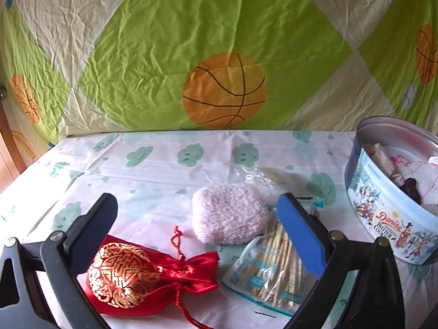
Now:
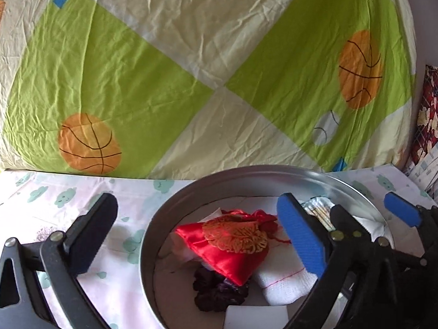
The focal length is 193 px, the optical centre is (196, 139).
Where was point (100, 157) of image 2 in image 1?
[239, 106]
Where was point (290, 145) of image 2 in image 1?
[388, 106]
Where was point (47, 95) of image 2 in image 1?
[177, 29]
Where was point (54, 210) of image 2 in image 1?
[185, 169]
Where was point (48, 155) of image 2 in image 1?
[159, 107]
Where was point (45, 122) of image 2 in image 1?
[168, 63]
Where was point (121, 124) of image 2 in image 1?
[278, 69]
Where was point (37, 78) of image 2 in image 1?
[162, 11]
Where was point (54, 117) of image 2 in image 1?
[187, 56]
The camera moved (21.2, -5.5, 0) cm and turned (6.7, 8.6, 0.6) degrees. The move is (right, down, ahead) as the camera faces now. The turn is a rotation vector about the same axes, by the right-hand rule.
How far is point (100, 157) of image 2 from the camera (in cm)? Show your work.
Same point in image 1: (239, 106)
Lens distortion: too large to triangulate
Depth by eye ≈ 34.5 cm
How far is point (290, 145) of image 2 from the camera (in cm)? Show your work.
Same point in image 1: (388, 106)
Lens distortion: too large to triangulate
Depth by eye ≈ 33.1 cm
